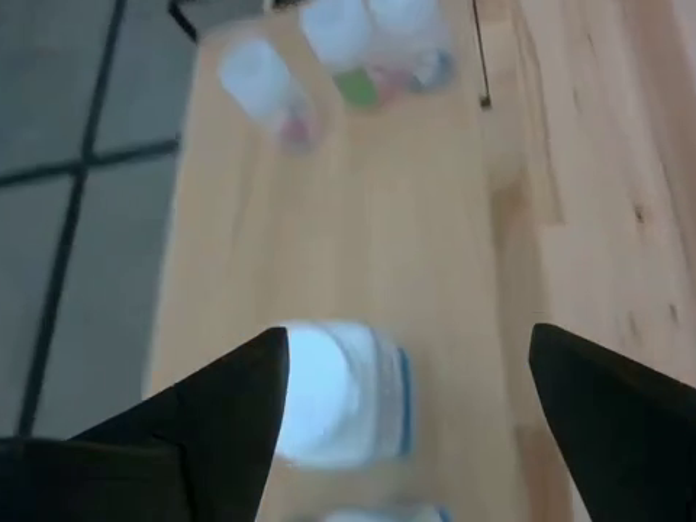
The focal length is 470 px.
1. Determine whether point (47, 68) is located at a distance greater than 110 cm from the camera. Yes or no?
yes
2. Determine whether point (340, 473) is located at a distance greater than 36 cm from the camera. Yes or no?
no
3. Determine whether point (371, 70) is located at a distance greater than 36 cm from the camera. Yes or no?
no
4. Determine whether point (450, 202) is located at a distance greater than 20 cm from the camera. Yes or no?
yes
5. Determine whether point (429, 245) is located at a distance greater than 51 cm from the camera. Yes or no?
no
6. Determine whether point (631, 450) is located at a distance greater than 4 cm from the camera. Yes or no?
yes
